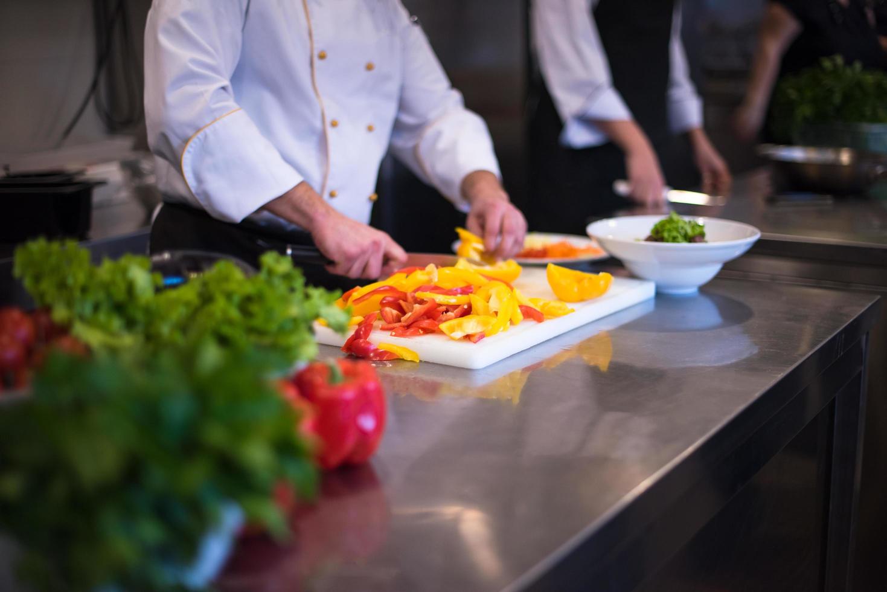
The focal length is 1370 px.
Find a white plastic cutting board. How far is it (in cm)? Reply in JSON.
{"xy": [516, 334], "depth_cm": 151.2}
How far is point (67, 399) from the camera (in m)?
0.98
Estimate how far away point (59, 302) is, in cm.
116.7
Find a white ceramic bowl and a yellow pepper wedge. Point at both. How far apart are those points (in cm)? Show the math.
White ceramic bowl: at (673, 255), depth ≈ 171.5 cm
Yellow pepper wedge: at (576, 283), depth ≈ 165.4 cm
Gap in the image plane ≈ 13.2 cm
Depth gap = 171.5 - 165.4 = 6.1 cm
Distance = √(gap in the image plane² + depth gap²) = √(13.2² + 6.1²) = 14.5 cm
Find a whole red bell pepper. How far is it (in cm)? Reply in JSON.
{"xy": [344, 409], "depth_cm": 116.0}
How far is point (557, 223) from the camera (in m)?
2.79
